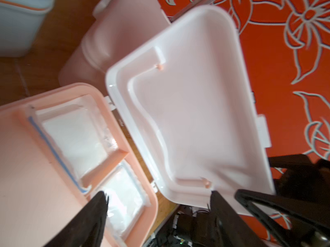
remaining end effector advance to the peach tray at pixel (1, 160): 0.033 m
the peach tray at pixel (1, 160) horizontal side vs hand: left
